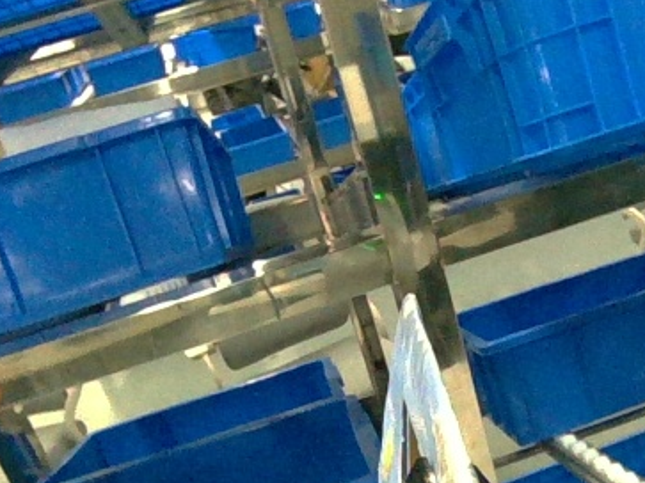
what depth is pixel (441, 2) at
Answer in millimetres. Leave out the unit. 613
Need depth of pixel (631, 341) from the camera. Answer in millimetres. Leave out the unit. 1039
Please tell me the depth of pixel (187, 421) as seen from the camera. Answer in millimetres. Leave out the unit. 1278
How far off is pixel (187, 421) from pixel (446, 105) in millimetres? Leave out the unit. 830
